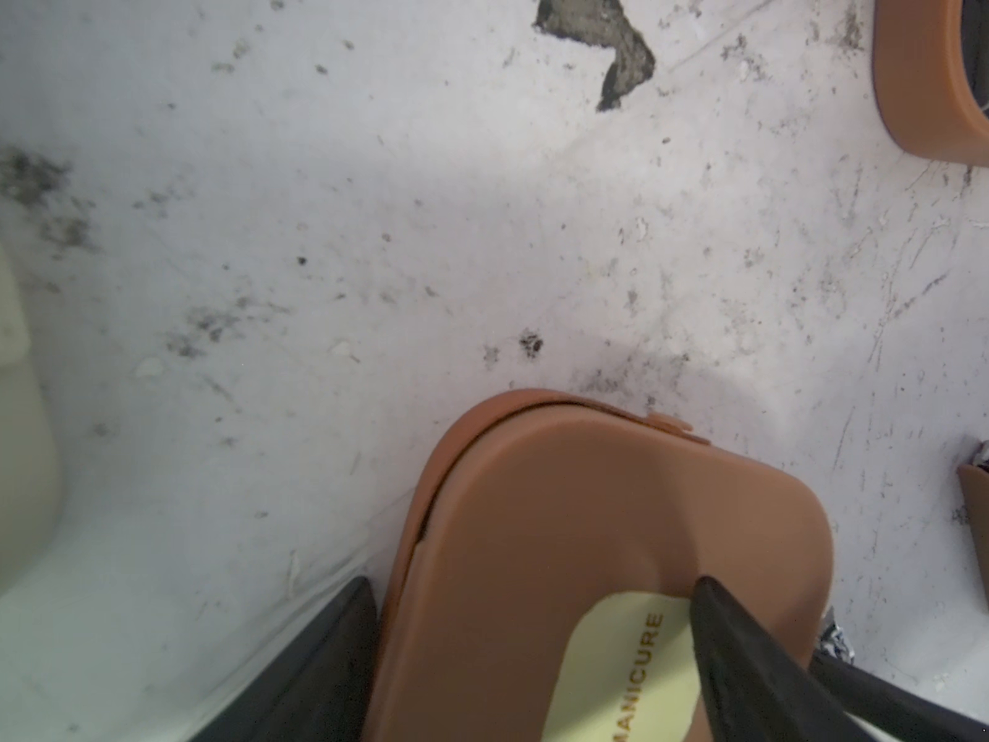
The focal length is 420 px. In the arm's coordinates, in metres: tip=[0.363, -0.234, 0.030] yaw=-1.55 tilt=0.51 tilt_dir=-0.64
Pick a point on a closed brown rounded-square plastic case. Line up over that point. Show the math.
Closed brown rounded-square plastic case: at (596, 545)
Going straight down, the gripper lands at: (538, 602)
Error right in the image ≈ 0.009 m
Error up in the image ≈ 0.017 m
Image right, in the arm's axes = (cos(yaw), sin(yaw)) = (cos(-1.55), sin(-1.55)) = (0.021, -1.000)
Image up, in the arm's axes = (-sin(yaw), cos(yaw)) = (1.000, 0.021)
Move = error right · image right + error up · image up = 0.009 · (0.021, -1.000) + 0.017 · (1.000, 0.021) = (0.017, -0.009) m
Goal = tip + move = (0.363, -0.234) + (0.017, -0.009) = (0.380, -0.243) m
Distance to move = √(0.017² + (-0.009)²) = 0.019 m
Lined up before moving (within 0.02 m)? 0.019 < 0.02, so yes
